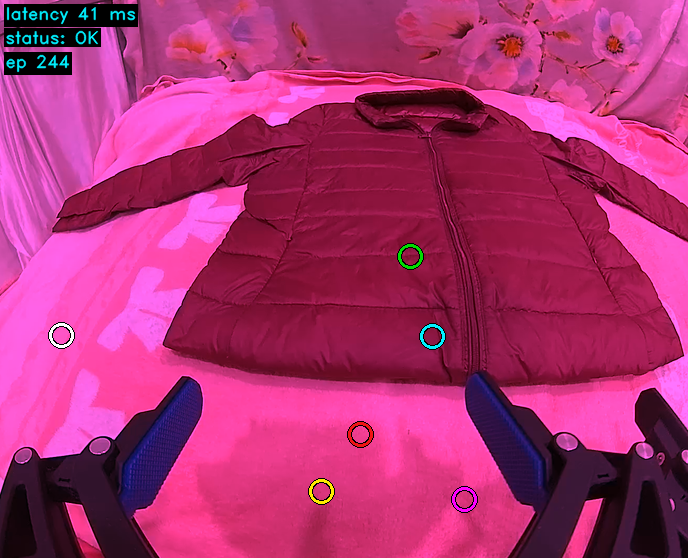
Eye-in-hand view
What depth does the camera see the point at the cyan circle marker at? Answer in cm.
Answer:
It's about 22.8 centimetres away.
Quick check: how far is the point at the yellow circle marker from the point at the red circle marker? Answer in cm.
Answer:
They're about 5.1 centimetres apart.
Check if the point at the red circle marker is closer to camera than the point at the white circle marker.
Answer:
yes
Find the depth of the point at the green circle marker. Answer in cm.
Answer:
That's 28.8 centimetres.
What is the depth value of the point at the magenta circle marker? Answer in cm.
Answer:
Depth: 17.4 centimetres.
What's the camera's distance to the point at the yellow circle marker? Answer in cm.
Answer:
It's roughly 18.5 centimetres from the lens.
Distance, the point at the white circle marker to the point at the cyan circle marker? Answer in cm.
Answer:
Somewhere around 40.6 centimetres.
